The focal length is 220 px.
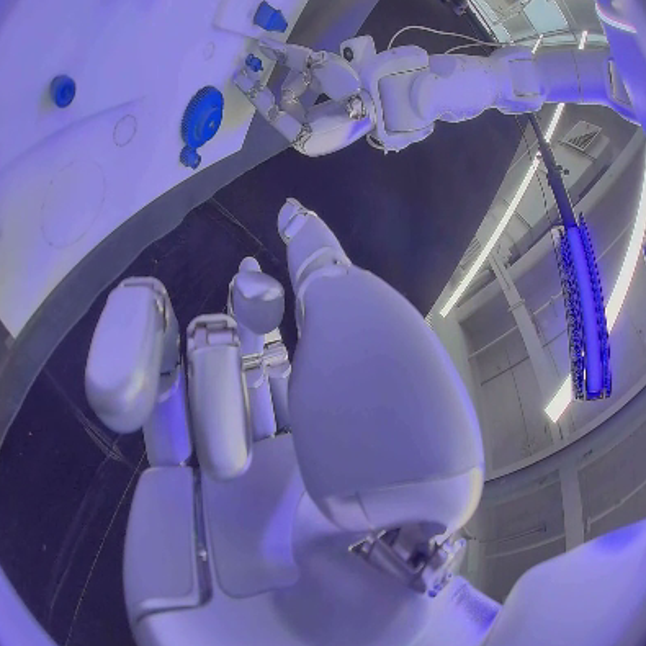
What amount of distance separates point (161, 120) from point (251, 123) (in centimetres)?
22.8

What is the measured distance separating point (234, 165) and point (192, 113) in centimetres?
23.5

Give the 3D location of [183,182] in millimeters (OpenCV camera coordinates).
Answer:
(-192, -152, 240)

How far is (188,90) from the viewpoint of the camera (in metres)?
0.140

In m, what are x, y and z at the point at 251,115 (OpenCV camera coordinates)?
(-0.119, -0.277, 0.289)

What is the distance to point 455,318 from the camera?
2.775m

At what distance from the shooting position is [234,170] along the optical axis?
38.8 cm

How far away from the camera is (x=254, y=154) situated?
42.8 centimetres

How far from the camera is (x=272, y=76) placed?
0.258 metres

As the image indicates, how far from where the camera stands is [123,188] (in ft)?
0.452

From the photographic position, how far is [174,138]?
166 mm

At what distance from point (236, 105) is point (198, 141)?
9.3 cm

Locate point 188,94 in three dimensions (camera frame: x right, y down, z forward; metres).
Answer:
(-0.131, -0.177, 0.142)

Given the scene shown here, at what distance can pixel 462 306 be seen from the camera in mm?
2805

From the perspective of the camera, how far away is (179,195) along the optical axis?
24.9cm
